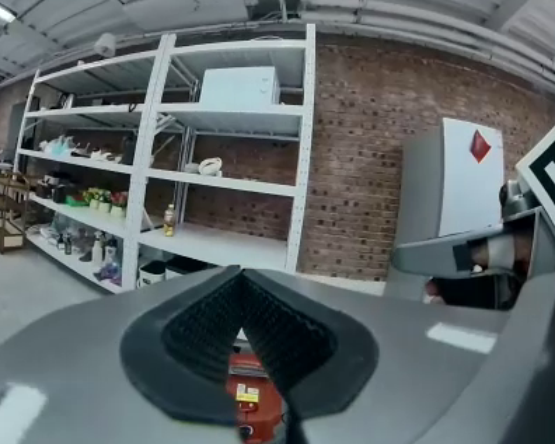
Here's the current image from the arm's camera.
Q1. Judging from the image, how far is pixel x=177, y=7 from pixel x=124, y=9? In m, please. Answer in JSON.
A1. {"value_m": 0.58}

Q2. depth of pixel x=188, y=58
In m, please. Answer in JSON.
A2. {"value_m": 1.04}

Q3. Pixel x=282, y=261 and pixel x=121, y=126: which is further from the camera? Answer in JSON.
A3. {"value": "pixel x=121, y=126"}

